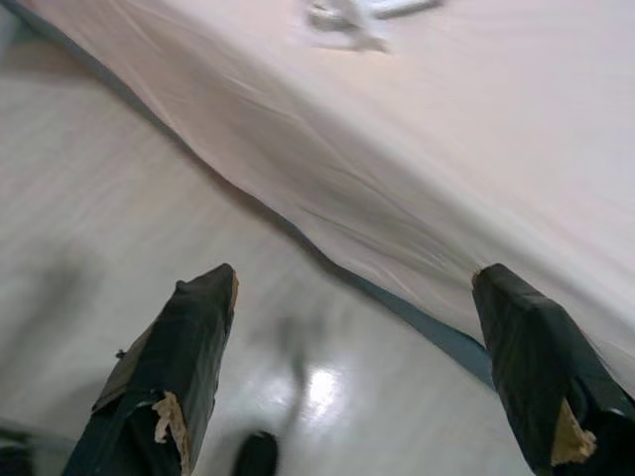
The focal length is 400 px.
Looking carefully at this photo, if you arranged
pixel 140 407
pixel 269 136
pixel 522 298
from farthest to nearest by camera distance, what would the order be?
pixel 269 136
pixel 522 298
pixel 140 407

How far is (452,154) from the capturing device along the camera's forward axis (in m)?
0.34

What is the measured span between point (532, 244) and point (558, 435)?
280 mm

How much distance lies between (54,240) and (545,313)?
913 mm

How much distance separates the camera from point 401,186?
1.144 feet

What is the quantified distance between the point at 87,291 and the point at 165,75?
503 millimetres

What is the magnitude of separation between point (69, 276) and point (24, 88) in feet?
1.37

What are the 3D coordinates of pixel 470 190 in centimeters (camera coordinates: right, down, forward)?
(12.4, -3.4, 32.6)

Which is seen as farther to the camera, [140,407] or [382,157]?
[382,157]

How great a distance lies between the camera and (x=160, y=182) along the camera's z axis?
833 millimetres

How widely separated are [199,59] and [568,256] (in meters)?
0.38

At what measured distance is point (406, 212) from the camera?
1.197 ft

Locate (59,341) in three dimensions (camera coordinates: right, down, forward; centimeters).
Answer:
(-49.7, 20.8, 75.9)

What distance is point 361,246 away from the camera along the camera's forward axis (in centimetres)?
45.8

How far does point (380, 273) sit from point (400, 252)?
0.203ft

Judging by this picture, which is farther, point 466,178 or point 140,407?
point 466,178

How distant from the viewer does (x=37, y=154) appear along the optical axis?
2.674ft

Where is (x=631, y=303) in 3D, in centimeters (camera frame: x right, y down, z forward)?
(23.3, 5.3, 29.7)

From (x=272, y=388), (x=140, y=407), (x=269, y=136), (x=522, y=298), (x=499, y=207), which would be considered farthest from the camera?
(x=272, y=388)

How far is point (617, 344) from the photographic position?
31.6 cm

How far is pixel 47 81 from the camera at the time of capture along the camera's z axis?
85.3 centimetres

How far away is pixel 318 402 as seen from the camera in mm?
692

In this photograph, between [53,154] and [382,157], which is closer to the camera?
[382,157]
